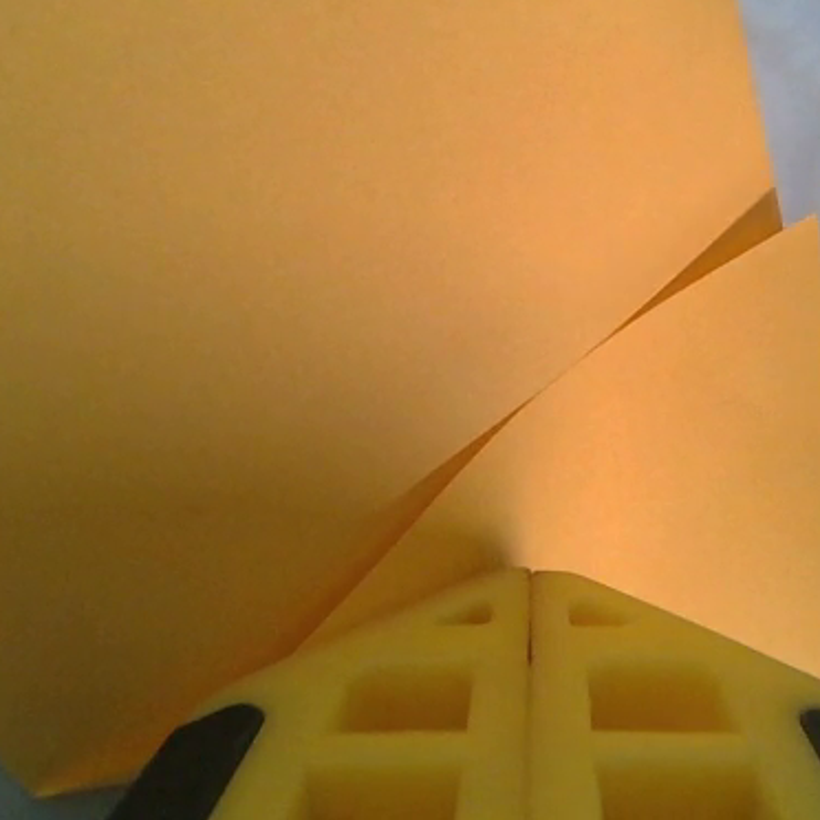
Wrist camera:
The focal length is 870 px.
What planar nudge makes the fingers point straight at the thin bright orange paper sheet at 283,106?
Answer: left by 2.1 centimetres and up by 5.5 centimetres
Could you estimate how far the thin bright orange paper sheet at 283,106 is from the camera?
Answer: 7.3 centimetres
